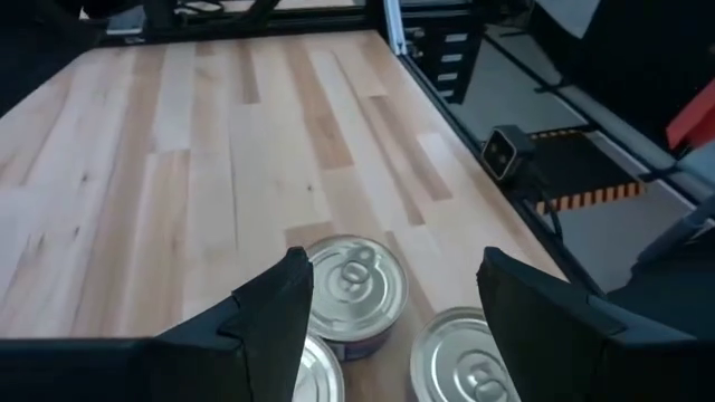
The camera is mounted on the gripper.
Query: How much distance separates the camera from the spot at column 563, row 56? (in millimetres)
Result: 2418
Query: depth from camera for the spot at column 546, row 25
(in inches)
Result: 99.8
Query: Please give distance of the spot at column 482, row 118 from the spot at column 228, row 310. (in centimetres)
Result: 215.0
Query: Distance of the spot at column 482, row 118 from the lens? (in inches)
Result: 80.1
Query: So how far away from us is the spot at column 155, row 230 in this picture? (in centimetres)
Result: 33.2
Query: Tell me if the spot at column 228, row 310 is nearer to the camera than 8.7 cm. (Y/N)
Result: Y
